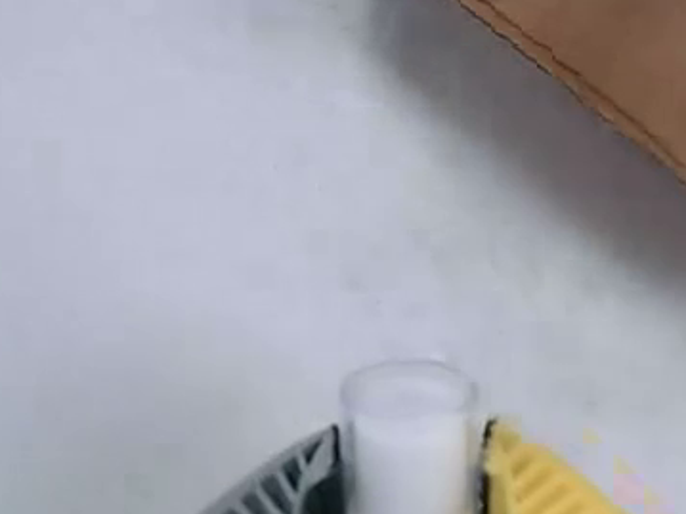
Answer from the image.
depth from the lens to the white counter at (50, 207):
0.322 m.
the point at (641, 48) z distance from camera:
0.248 m.
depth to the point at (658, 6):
0.245 m.
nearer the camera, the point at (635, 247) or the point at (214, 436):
The point at (635, 247).
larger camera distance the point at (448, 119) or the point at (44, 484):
The point at (44, 484).
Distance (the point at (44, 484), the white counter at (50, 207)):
0.104 m.
